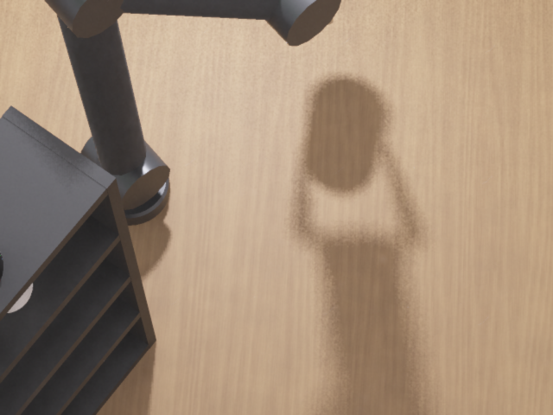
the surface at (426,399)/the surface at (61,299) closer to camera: The surface at (61,299).
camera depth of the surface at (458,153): 2.48 m.
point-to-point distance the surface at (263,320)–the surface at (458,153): 0.39 m.
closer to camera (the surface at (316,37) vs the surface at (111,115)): The surface at (111,115).
